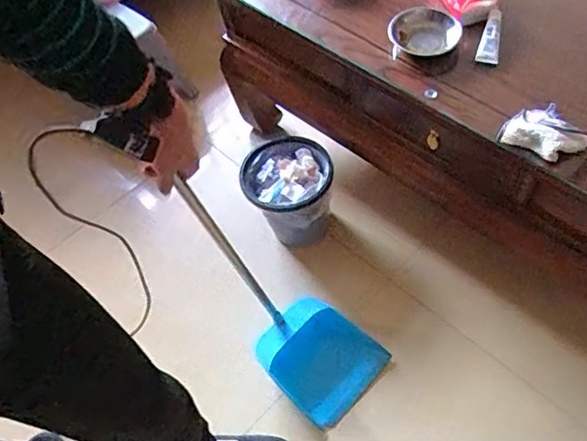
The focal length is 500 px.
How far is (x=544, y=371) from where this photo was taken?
3.797ft

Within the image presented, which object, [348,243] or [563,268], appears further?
[348,243]

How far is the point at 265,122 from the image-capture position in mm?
1779

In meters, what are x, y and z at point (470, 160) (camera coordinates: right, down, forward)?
(0.378, -0.131, 1.018)

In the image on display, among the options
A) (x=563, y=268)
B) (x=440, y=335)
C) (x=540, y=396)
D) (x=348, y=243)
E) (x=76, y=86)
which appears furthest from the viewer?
(x=348, y=243)

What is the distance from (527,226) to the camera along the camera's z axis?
1015mm

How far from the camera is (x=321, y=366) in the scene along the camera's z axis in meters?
1.24

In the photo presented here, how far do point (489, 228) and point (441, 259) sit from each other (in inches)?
10.01

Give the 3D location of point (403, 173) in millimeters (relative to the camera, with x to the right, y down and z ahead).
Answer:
(284, -122, 1258)

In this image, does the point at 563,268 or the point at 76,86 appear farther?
the point at 563,268

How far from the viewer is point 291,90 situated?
139.4 cm

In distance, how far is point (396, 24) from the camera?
108.7cm

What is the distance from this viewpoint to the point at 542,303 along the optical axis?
45.24 inches

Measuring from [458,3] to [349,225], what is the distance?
675 mm

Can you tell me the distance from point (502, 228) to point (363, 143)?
1.384 feet

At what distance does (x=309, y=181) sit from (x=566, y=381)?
846mm

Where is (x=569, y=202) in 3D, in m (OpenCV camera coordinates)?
(0.526, -0.037, 0.872)

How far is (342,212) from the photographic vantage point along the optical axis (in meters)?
1.52

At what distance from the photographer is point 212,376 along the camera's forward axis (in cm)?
127.7

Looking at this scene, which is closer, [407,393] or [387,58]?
[387,58]

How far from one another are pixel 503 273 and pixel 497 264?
0.03 metres

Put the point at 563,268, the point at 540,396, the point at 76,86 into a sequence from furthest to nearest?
the point at 540,396 → the point at 563,268 → the point at 76,86

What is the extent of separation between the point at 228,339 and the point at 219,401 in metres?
0.16
